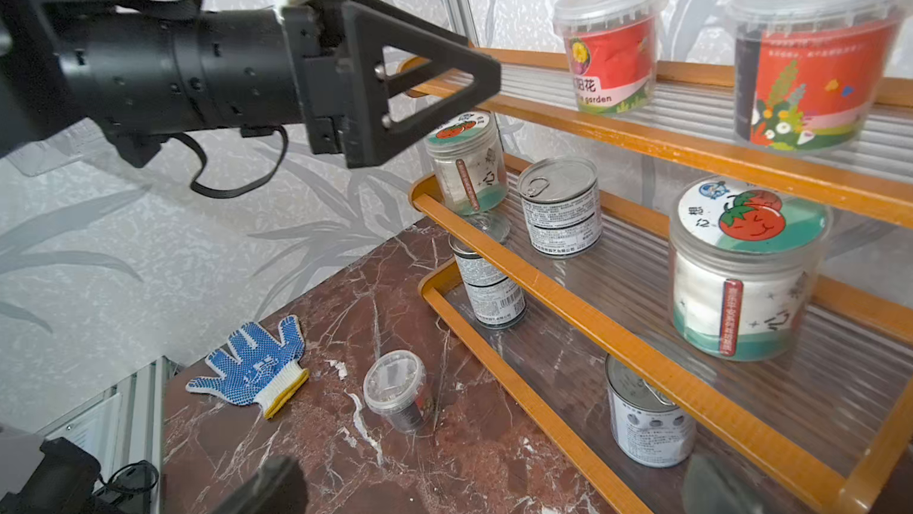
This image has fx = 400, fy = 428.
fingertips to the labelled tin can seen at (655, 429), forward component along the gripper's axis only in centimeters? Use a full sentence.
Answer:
The labelled tin can seen at (655, 429) lies ahead of the gripper tips, along the gripper axis, by 16.8cm.
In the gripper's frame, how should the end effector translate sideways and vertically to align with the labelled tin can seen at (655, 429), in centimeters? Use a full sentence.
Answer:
To line the gripper up with the labelled tin can seen at (655, 429) in its own frame, it should move 13.0cm right and 18.6cm down.
